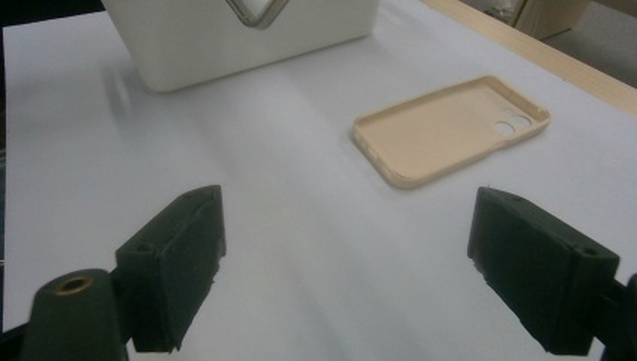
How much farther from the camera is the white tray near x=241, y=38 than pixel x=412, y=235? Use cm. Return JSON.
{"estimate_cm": 8.3}

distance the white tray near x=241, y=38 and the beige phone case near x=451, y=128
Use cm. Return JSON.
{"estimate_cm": 21.0}

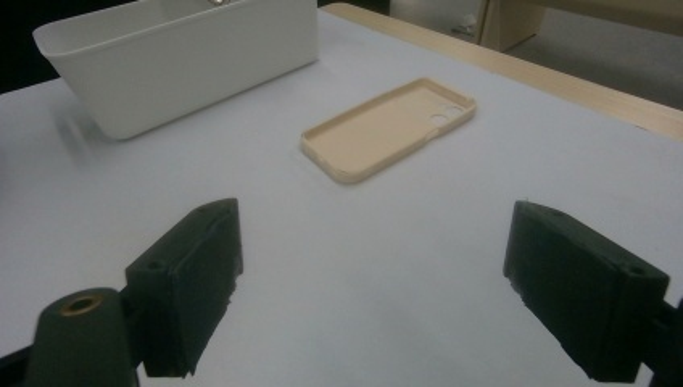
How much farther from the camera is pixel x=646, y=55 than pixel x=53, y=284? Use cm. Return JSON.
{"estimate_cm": 154.4}

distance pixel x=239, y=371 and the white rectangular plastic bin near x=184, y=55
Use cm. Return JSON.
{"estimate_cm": 28.9}

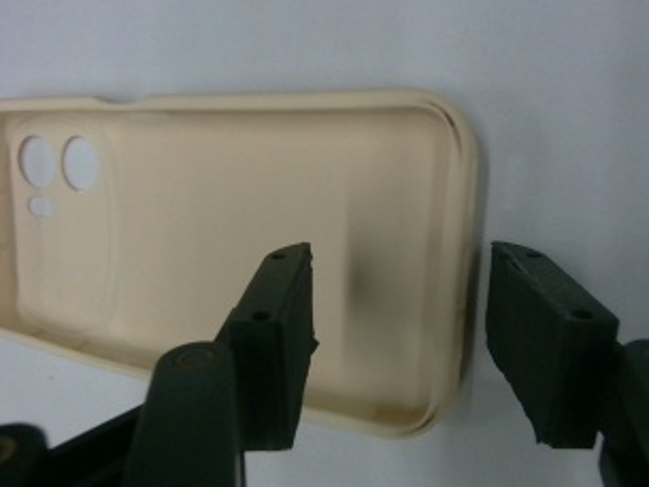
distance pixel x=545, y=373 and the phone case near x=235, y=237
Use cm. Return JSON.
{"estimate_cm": 9.0}

